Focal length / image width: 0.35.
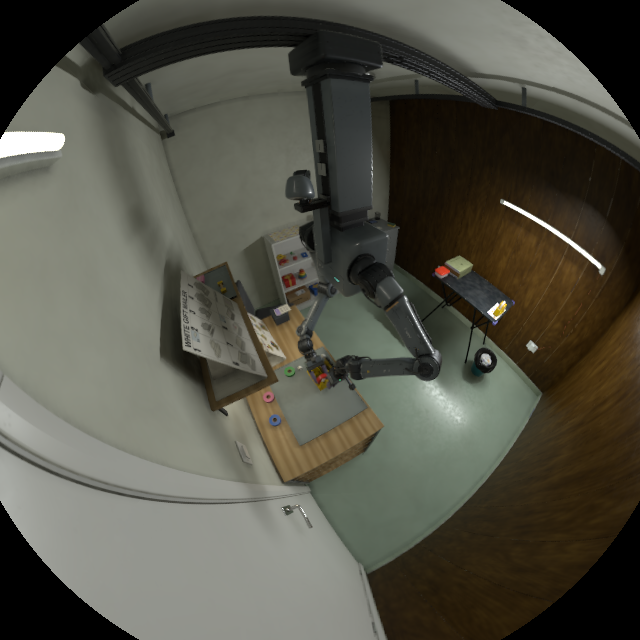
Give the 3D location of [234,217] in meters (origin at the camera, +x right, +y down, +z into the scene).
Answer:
(-0.882, -1.057, 2.001)

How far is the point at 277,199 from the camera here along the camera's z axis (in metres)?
2.10

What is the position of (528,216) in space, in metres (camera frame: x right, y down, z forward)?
(1.848, -0.917, 1.181)

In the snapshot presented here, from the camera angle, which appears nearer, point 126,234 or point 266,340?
point 126,234

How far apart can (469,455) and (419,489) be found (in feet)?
1.91

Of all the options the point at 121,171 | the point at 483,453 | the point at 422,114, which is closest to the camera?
the point at 121,171

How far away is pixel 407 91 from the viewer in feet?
4.01

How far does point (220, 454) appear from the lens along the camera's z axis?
491 mm

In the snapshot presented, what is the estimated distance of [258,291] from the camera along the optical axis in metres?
2.75

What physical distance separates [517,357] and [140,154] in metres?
3.62

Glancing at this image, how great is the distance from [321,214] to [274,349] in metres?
0.91

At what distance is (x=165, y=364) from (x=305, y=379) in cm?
92.1

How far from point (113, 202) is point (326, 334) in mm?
2402

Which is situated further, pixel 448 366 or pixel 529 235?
pixel 448 366

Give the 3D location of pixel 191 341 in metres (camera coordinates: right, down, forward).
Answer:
(-0.326, 0.055, 0.495)

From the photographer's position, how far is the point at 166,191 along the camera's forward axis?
1.07 meters

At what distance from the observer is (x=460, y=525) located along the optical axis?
830 millimetres

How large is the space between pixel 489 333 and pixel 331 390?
7.377ft

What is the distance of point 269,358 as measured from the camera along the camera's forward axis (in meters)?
1.42

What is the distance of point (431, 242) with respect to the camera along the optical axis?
2.49m

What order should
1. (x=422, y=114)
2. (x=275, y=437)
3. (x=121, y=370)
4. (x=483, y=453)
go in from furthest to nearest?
(x=422, y=114)
(x=483, y=453)
(x=275, y=437)
(x=121, y=370)

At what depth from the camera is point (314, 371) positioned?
49.82 inches

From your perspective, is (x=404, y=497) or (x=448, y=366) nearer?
(x=404, y=497)
